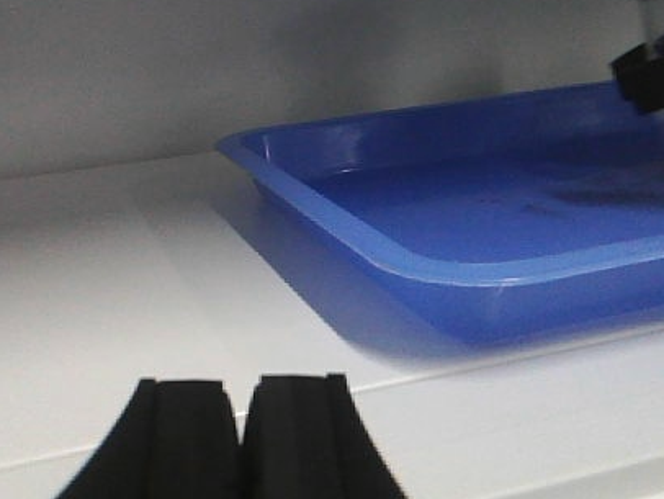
Query: how far away is pixel (627,324) from the camera in this shot
Result: It's about 0.285 m away.
Query: how far away is pixel (363,252) from the camera in this shot
Result: It's about 0.266 m away.
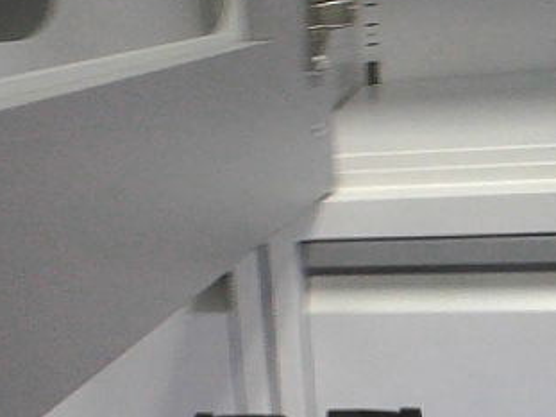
Query: how far away is pixel (410,165) from the camera in this shot
Result: It's about 0.550 m away.
Query: how far away is pixel (70,238) from the camera in this shot
Result: It's about 0.261 m away.
